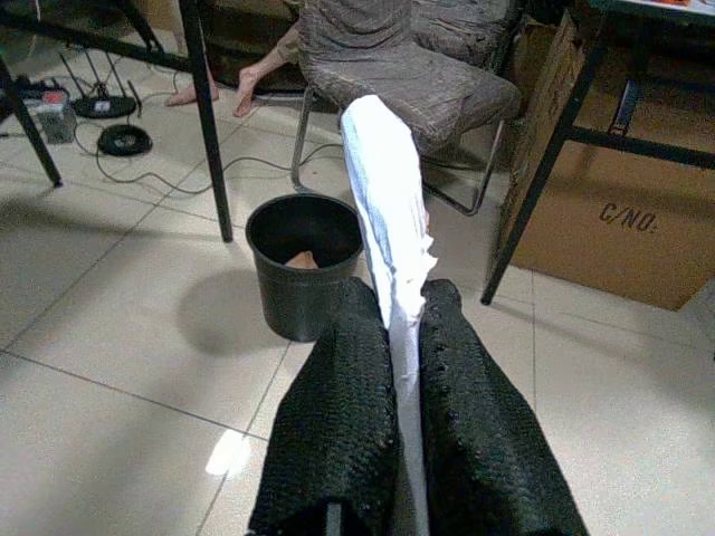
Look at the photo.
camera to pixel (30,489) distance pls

Estimated at 0.760 meters.

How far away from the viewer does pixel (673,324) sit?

Maybe 1.105 meters.

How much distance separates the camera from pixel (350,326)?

Its depth is about 0.074 meters.

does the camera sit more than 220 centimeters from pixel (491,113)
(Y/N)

N

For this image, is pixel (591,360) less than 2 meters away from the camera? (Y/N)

Y

